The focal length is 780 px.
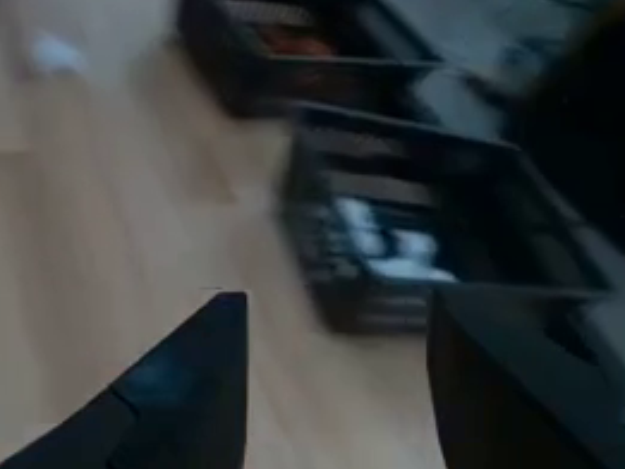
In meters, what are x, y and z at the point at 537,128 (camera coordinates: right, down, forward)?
(0.707, -0.341, 2.494)

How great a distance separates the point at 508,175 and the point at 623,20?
207.6cm

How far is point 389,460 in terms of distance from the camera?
321 mm

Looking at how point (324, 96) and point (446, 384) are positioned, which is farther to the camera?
point (324, 96)

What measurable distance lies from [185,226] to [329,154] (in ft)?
0.286

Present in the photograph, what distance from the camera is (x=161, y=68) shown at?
43.5 cm

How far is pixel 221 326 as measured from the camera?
0.300 feet

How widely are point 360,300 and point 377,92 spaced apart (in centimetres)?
19.0

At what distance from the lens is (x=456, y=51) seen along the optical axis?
2.927m

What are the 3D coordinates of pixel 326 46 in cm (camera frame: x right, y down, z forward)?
(0.9, -13.1, 53.6)

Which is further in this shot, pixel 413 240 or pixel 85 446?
pixel 413 240

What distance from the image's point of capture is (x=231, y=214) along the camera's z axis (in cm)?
37.8

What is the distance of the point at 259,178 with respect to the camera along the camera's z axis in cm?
40.9

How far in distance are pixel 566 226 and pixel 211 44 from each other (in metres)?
0.216

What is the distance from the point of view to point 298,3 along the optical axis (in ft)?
1.734

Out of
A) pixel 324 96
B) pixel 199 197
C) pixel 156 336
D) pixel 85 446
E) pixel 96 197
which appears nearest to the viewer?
pixel 85 446

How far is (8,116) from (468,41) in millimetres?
2898

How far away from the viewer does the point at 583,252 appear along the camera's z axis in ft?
1.355

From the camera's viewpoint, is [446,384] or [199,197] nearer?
[446,384]

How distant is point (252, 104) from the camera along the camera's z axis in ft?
1.408

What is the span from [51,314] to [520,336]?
0.762 feet

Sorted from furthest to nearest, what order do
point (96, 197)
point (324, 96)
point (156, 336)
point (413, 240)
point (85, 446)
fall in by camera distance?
point (324, 96), point (413, 240), point (96, 197), point (156, 336), point (85, 446)

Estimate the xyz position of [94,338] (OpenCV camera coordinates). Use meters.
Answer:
(-0.082, 0.039, 0.290)
